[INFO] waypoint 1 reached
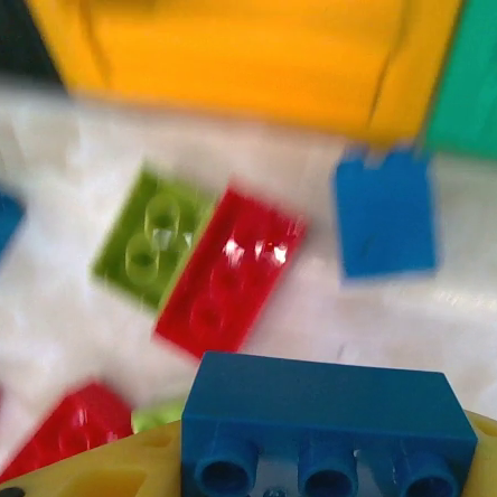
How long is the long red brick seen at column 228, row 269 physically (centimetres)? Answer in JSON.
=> {"estimate_cm": 6.2}
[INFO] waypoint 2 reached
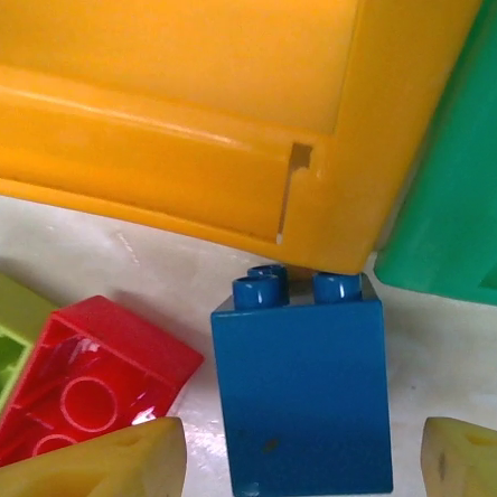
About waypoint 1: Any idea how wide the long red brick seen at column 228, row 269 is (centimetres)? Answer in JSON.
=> {"estimate_cm": 3.2}
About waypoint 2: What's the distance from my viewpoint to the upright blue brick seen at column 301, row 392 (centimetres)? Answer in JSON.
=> {"estimate_cm": 8.2}
